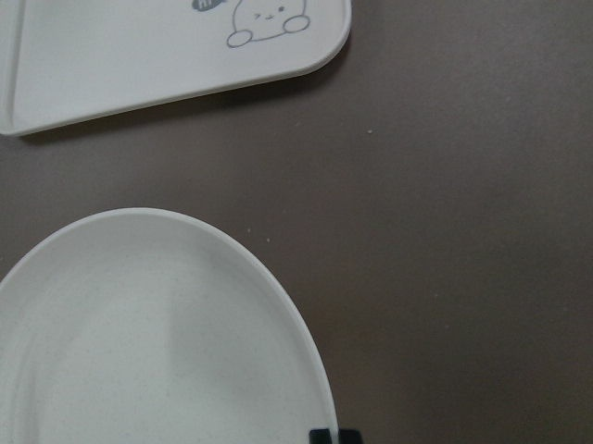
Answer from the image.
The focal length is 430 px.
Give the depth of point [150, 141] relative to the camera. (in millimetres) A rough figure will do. Approx. 294 millimeters
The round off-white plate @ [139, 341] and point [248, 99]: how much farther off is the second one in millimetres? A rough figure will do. Approx. 63 millimeters
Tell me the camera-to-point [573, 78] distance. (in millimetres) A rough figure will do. Approx. 215 millimeters
